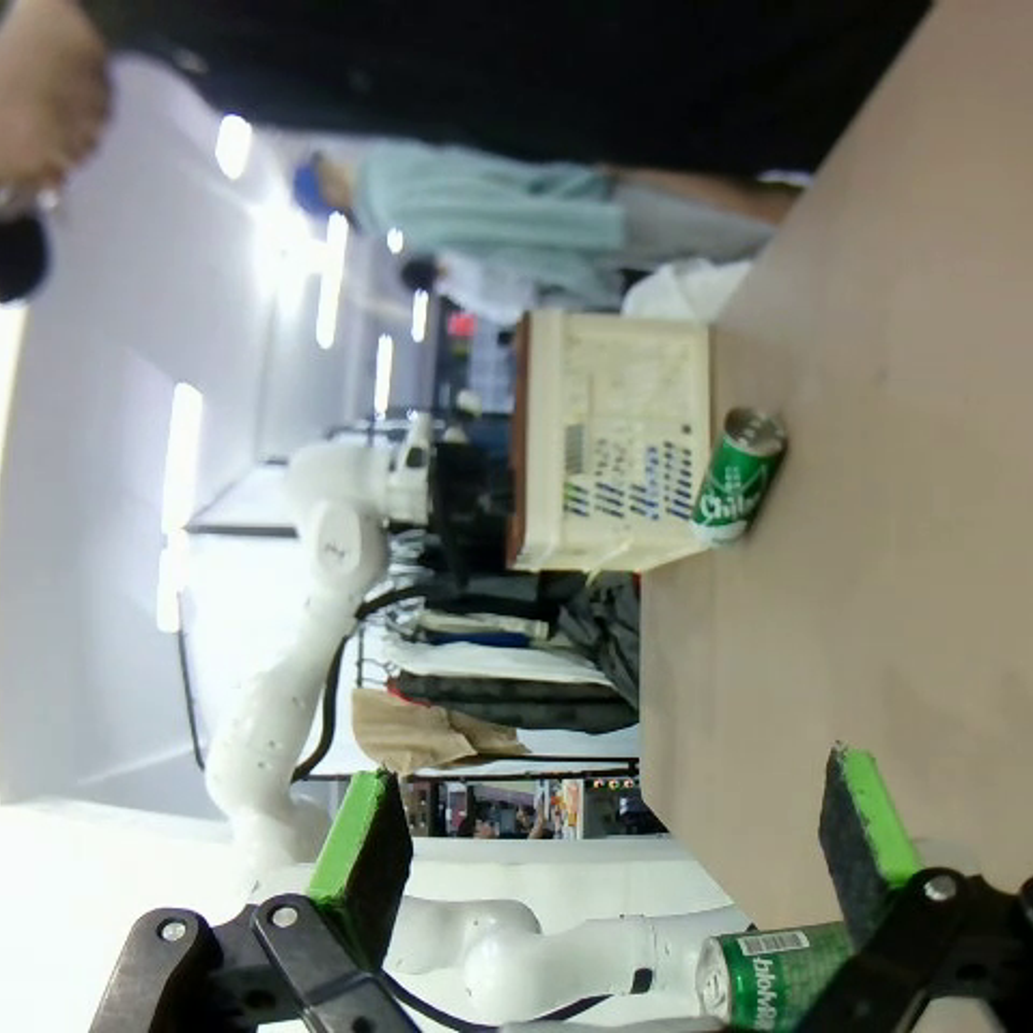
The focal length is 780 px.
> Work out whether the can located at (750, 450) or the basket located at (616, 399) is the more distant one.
the basket
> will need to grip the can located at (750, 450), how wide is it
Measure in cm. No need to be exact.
about 5 cm
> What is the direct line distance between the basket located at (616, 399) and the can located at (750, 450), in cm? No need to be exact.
about 24 cm
